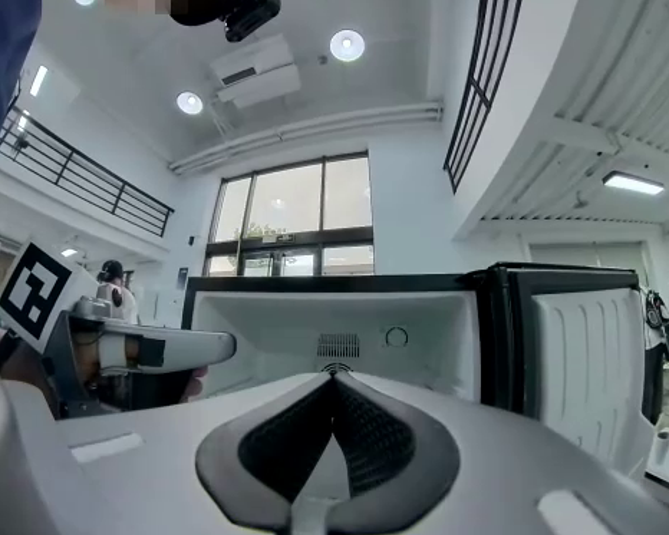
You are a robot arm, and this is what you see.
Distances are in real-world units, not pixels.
Q: Pixel 178,297 is how far from pixel 319,197? Say it as you would aloud.
A: Eleven feet
Q: Tell me the distance from the viewpoint to pixel 256,185. Say it as you would aloud.
A: Fifteen feet
Q: how far pixel 256,185 from pixel 241,78
Say it as you would aloud.
A: Seven feet
Q: For this photo, is pixel 241,78 or pixel 178,297 closer to the camera?
A: Pixel 241,78
Q: Find the depth of pixel 293,205. Say it as you would aloud.
A: Thirteen feet
